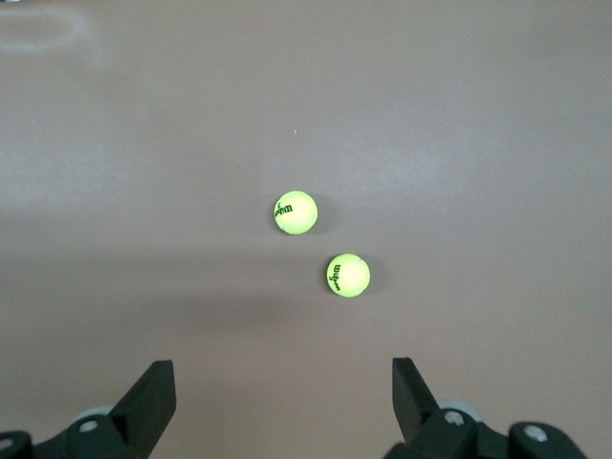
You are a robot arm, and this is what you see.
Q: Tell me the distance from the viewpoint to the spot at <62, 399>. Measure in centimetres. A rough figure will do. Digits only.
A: 66
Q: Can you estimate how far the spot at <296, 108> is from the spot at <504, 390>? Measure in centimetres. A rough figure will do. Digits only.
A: 60
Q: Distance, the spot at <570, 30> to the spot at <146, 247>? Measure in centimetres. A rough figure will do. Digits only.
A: 78
